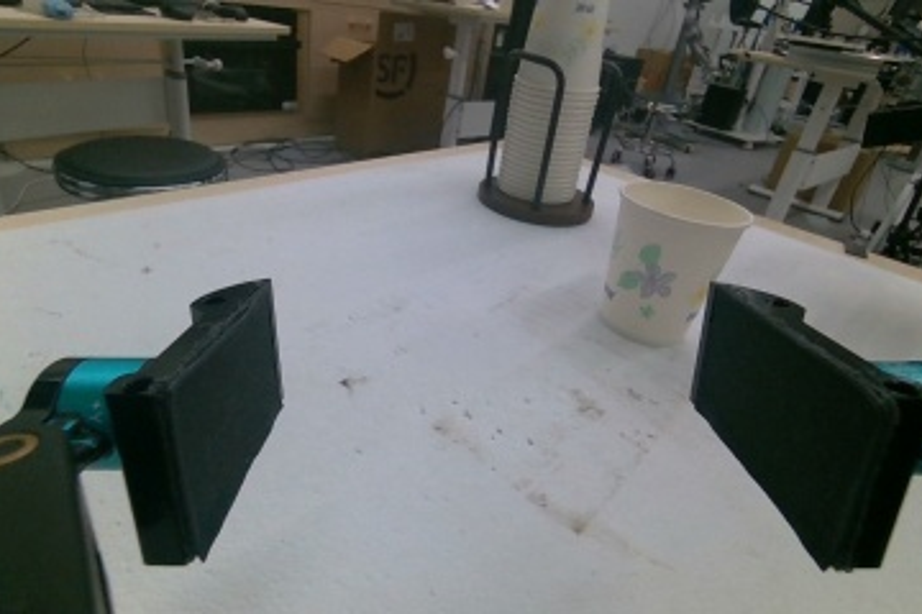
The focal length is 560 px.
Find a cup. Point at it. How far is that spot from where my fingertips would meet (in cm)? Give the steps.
Where the fingertips would meet: pixel (485, 343), depth ≈ 11.4 cm
Cup: pixel (669, 259), depth ≈ 30.0 cm
Ahead = object depth − fingertip depth = 30.0 − 11.4 = 18.6 cm
Right of the fingertips ≈ 11.6 cm
Down from the fingertips ≈ -3.3 cm
Straight-line distance = √(ahead² + right² + down²) = √(18.6² + 11.6² + (-3.3)²) = 22.2 cm
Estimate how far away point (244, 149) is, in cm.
268.0
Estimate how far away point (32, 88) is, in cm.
154.4
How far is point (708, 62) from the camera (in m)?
4.241
